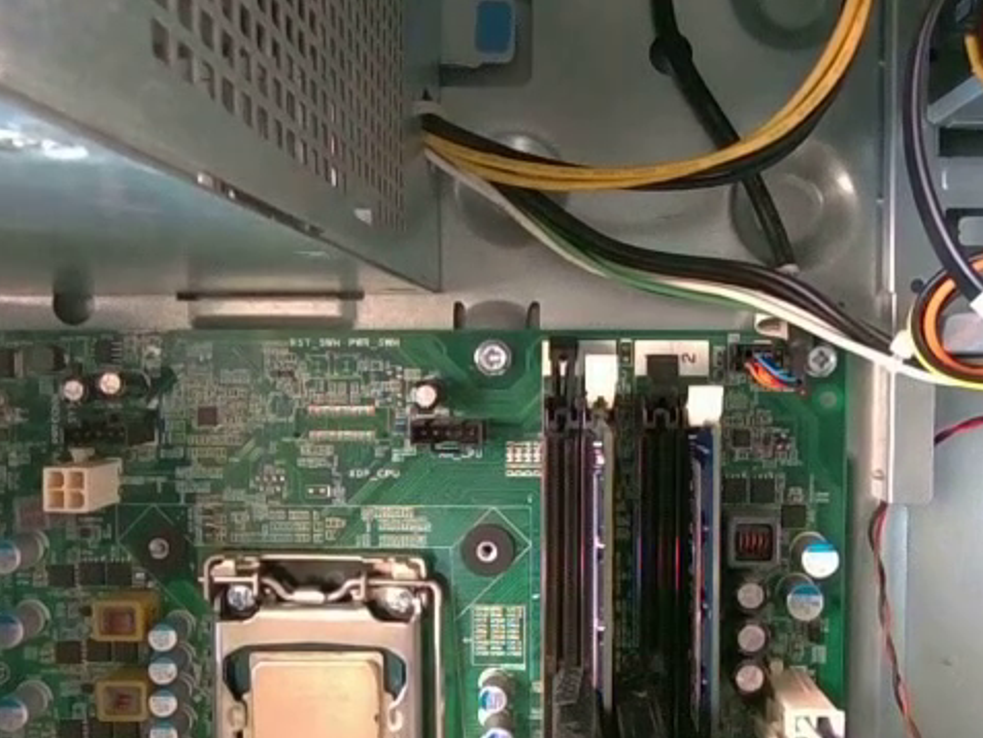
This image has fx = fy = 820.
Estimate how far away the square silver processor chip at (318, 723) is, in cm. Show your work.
Real size: about 3.0 cm
Opposite edges: (248, 723), (384, 723)
Apparent size = 384 - 248 = 136 px
Distance from the camera = focal length * real size / apparent size = 820 * 3.0 / 136 = 18.1 cm
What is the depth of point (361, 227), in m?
0.121
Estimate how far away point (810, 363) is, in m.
0.180
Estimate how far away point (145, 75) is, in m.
0.059
